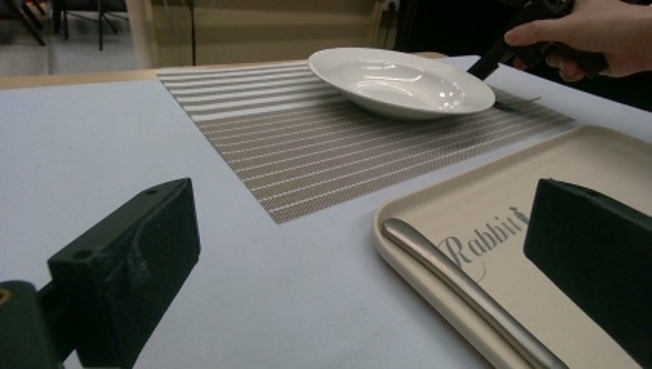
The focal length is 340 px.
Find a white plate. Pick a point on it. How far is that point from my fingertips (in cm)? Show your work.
Where the fingertips would meet: pixel (355, 190), depth ≈ 11.2 cm
White plate: pixel (406, 86), depth ≈ 43.6 cm
Ahead = object depth − fingertip depth = 43.6 − 11.2 = 32.4 cm
Right of the fingertips ≈ 9.6 cm
Down from the fingertips ≈ -13.0 cm
Distance = √(ahead² + right² + down²) = √(32.4² + 9.6² + (-13.0)²) = 36.2 cm
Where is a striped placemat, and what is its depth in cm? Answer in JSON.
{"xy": [312, 152], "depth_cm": 28.2}
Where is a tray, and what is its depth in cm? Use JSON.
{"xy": [469, 211], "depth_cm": 23.8}
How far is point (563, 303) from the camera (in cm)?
18.1
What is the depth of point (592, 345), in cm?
16.2
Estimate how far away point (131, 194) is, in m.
0.208
